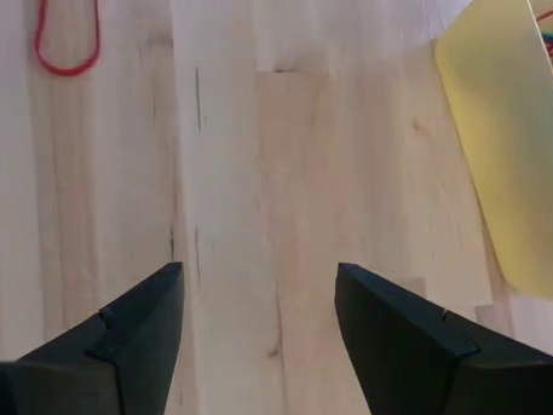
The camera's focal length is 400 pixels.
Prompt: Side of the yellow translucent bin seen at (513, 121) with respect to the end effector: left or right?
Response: right

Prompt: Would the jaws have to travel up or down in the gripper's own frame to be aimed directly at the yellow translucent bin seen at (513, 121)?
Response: up

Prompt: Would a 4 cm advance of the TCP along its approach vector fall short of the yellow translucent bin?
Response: yes

